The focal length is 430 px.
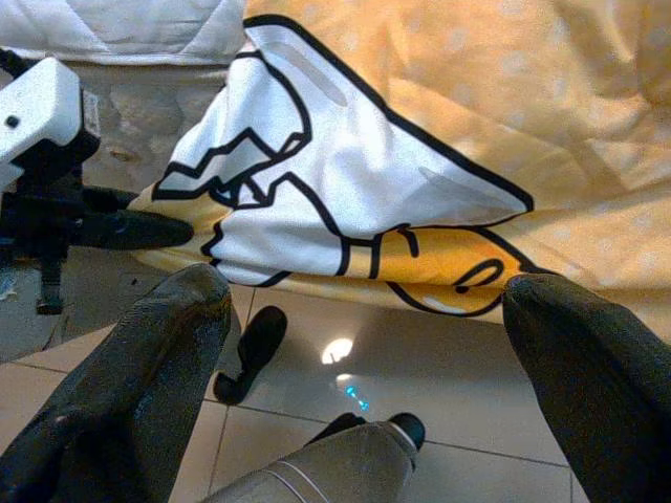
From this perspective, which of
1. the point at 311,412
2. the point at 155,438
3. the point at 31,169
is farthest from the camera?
the point at 311,412

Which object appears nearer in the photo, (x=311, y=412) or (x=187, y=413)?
(x=187, y=413)

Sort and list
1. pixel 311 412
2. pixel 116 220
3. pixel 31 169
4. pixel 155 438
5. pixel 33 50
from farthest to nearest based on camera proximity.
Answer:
pixel 311 412 → pixel 33 50 → pixel 116 220 → pixel 31 169 → pixel 155 438

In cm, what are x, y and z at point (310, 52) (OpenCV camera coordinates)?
(-1.5, -11.5, 24.8)

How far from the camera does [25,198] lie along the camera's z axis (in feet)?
0.641

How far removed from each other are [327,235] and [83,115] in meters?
0.137

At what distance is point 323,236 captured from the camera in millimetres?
256

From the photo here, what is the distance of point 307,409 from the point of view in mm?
701

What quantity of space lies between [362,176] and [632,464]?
0.626 feet

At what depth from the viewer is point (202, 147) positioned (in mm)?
262

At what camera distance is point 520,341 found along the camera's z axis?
0.096 meters

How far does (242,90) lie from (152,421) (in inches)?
9.05

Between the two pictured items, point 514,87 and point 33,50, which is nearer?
point 514,87

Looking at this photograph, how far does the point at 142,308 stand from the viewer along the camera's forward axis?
76 millimetres

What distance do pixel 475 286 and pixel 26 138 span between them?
254mm

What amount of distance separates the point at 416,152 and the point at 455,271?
88mm

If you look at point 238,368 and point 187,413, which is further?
point 238,368

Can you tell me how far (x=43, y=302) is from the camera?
0.742ft

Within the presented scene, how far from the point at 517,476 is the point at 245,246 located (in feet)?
1.908

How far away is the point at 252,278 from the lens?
11.29 inches

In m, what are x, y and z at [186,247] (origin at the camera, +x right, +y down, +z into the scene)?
(-0.099, -0.001, 0.283)

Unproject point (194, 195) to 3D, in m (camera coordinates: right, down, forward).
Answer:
(-0.088, -0.034, 0.265)

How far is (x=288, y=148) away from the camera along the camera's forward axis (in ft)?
0.864
